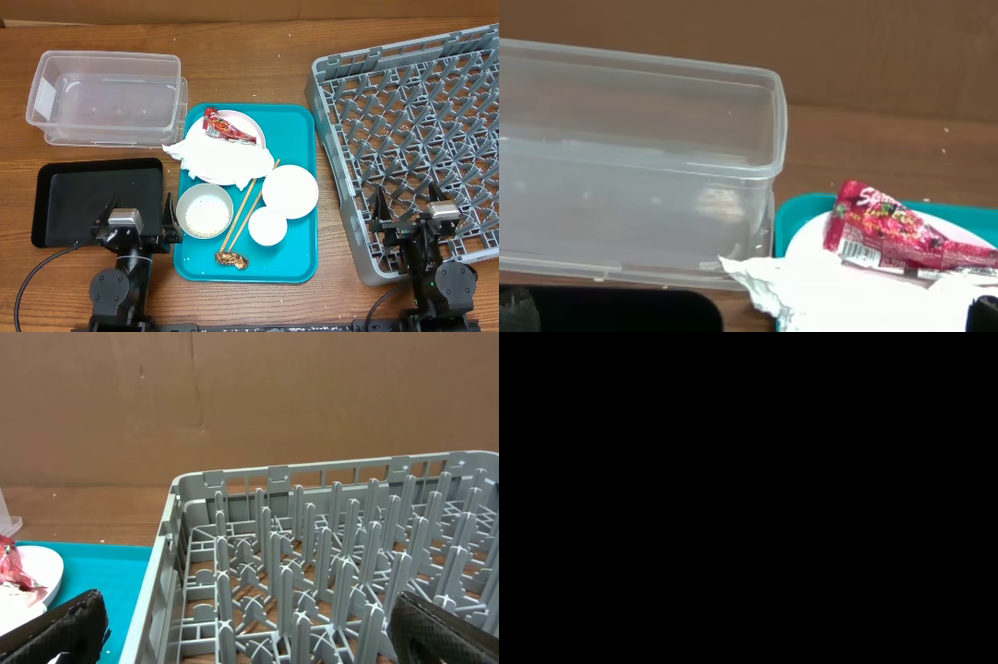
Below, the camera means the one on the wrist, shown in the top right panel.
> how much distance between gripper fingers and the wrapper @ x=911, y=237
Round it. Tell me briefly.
Around 0.26 m, I'd say.
